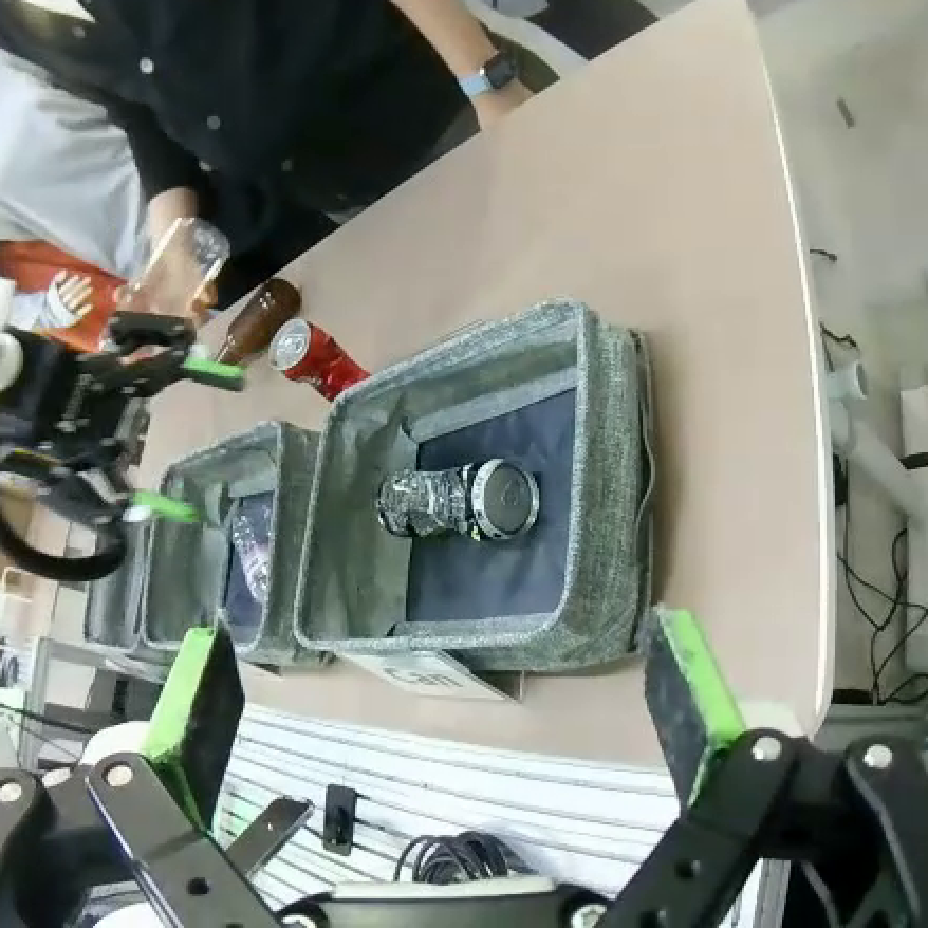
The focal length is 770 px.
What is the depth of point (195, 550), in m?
0.898
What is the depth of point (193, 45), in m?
0.733
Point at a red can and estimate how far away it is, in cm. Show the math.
Position in the image: (309, 358)
Edge pixels: (304, 382), (333, 338)
Apparent size = sqrt((333 - 304)^2 + (382 - 338)^2) = 53 px
True size ≈ 4.8 cm
Distance = focal length * true size / apparent size = 770 * 4.8 / 53 = 69.7 cm
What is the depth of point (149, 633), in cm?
83.1
